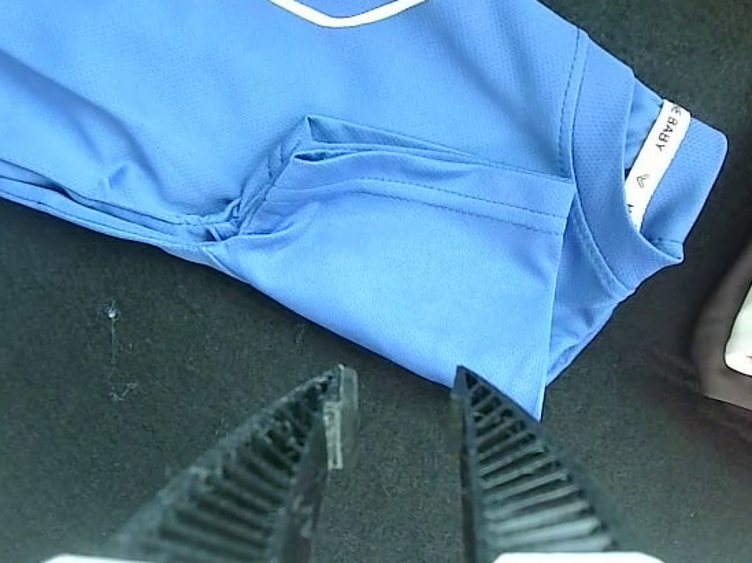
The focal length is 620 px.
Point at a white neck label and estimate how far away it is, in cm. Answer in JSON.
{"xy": [666, 134], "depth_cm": 21.9}
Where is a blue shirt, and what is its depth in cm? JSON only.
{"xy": [396, 151], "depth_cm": 22.6}
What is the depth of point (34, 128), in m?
0.23
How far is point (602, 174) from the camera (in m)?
0.22
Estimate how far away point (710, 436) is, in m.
0.27
